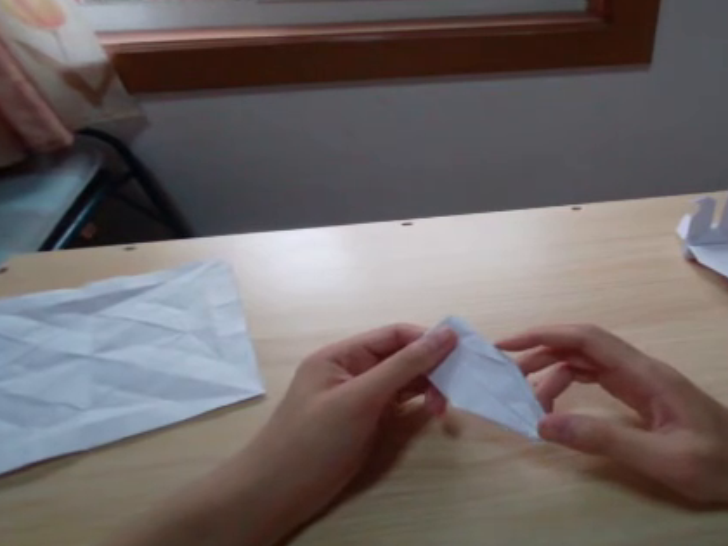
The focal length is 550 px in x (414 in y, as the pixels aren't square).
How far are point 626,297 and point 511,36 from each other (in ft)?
2.682

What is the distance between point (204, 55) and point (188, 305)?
2.444ft

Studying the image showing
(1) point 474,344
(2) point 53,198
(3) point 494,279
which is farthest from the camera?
(2) point 53,198

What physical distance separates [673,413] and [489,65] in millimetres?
986

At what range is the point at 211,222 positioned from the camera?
1283 millimetres

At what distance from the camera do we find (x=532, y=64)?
0.984m

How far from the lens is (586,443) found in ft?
0.807

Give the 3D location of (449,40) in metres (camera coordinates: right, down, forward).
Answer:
(0.152, -0.570, 1.001)

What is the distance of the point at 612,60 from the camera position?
939 mm

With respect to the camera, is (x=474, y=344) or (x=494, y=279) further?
(x=494, y=279)

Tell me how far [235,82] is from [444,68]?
37.2 cm

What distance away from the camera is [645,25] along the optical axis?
88.2cm

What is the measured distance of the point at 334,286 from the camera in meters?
0.514

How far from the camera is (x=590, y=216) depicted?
53.3 cm

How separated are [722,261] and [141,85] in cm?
101.8

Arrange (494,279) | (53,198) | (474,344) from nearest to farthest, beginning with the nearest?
(474,344)
(494,279)
(53,198)

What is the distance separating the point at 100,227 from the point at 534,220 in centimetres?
71.6

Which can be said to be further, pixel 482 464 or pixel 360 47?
pixel 360 47

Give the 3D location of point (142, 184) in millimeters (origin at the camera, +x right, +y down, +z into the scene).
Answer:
(-383, -220, 1203)

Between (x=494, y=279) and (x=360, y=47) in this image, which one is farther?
(x=360, y=47)

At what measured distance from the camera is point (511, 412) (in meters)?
0.277

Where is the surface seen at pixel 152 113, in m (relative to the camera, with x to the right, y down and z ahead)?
(-0.346, -0.374, 1.119)

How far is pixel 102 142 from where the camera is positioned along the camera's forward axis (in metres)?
1.074
